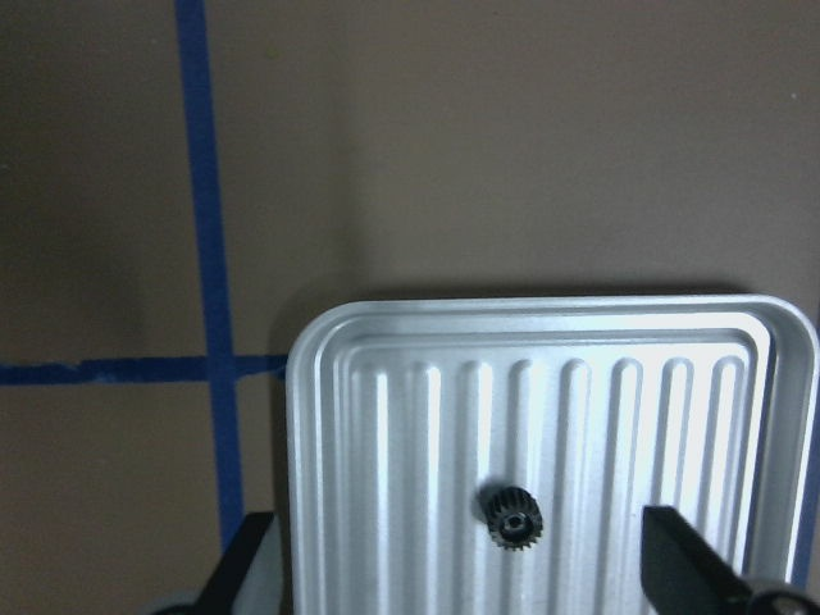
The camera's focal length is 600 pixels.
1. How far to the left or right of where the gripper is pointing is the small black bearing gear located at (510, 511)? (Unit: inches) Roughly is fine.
1 in right
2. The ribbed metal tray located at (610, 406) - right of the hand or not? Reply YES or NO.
YES
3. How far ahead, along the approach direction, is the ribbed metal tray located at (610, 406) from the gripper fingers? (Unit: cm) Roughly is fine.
approximately 8 cm
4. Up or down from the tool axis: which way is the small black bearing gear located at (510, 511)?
down
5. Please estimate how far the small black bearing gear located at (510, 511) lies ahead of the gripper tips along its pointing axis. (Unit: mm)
approximately 65 mm
